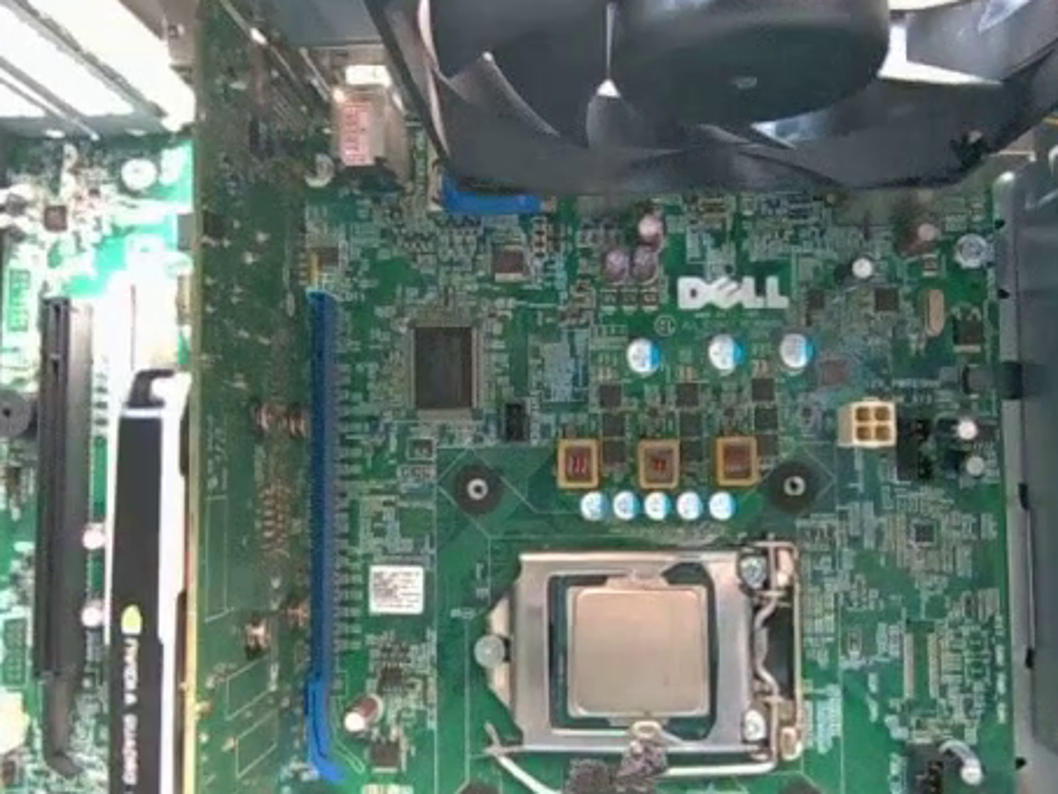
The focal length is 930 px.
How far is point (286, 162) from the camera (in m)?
0.199
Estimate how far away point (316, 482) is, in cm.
21.3
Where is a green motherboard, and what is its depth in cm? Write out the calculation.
Position in the image: (585, 402)
Edges: (0, 488), (1001, 451)
Size in pixels = √((1001 − 0)² + (488 − 451)²) = 1002 px
Physical size ≈ 24.4 cm
Distance from the camera = focal length × physical size / size in pixels = 930 × 24.4 / 1002 = 22.6 cm
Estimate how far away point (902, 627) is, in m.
0.217
